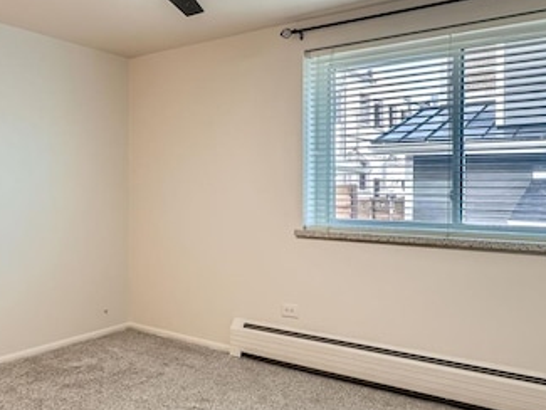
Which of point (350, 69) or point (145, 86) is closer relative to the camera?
point (350, 69)

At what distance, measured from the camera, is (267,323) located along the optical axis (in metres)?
3.69

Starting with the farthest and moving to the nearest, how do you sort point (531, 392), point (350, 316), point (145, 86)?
1. point (145, 86)
2. point (350, 316)
3. point (531, 392)

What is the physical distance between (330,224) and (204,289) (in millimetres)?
1210

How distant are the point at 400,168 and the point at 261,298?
4.56 ft

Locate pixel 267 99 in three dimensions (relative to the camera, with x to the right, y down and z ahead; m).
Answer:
(-0.05, -0.79, 3.67)

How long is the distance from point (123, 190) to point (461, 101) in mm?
2858

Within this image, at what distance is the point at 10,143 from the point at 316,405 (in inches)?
109

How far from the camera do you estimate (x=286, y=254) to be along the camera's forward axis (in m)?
3.63

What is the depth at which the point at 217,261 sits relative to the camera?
394 cm

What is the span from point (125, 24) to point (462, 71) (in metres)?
2.27

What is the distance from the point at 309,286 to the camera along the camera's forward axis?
11.6 ft

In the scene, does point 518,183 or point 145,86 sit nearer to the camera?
point 518,183

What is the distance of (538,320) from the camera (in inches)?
112

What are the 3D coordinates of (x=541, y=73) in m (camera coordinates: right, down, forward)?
(1.45, -0.73, 2.86)

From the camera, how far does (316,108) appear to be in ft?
11.7

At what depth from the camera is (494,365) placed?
296cm

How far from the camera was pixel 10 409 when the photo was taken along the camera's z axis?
2662mm

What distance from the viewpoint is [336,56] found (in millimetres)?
3458

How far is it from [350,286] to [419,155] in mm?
968

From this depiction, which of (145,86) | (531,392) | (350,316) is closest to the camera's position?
(531,392)

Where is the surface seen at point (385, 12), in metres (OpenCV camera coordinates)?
(0.70, -1.24, 3.21)

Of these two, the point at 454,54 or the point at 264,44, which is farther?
the point at 264,44
